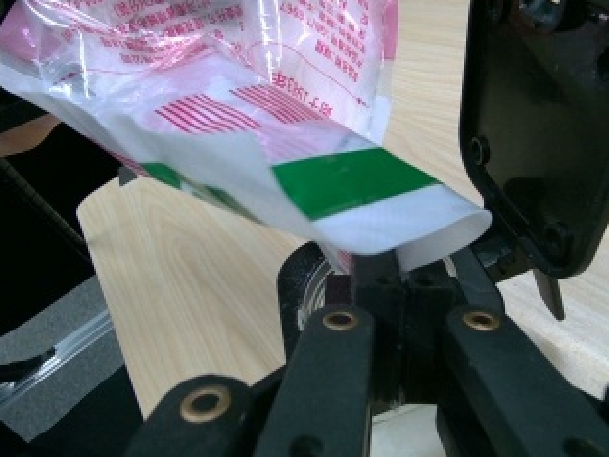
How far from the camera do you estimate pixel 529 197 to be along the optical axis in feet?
0.40

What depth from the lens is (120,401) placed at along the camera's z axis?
0.41 m

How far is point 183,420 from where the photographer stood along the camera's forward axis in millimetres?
56

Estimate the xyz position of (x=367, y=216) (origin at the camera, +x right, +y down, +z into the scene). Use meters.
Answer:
(0.014, -0.003, 0.093)

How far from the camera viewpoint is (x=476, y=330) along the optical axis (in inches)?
2.69

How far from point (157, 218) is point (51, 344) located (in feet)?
4.01

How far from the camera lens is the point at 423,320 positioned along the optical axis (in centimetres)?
7.9

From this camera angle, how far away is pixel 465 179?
285 mm

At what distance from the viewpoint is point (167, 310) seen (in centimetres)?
31.8

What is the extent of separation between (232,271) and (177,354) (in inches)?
2.62

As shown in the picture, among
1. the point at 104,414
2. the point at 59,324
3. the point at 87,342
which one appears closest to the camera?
the point at 104,414

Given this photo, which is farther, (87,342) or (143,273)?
(87,342)

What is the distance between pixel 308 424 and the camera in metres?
0.05

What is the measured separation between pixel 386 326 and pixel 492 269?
7.4 centimetres

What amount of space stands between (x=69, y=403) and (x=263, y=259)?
114.6cm

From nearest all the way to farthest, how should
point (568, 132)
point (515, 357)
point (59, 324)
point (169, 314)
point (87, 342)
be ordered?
1. point (515, 357)
2. point (568, 132)
3. point (169, 314)
4. point (87, 342)
5. point (59, 324)

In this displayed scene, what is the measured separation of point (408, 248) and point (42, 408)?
142.0 centimetres

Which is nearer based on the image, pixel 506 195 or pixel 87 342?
pixel 506 195

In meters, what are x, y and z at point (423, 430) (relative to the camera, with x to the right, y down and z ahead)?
(0.053, 0.089, 0.184)

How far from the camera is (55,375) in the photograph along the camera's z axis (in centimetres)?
128.6

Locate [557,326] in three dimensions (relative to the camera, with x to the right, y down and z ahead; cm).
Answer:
(12.1, 4.7, 19.3)

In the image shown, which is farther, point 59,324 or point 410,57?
point 59,324
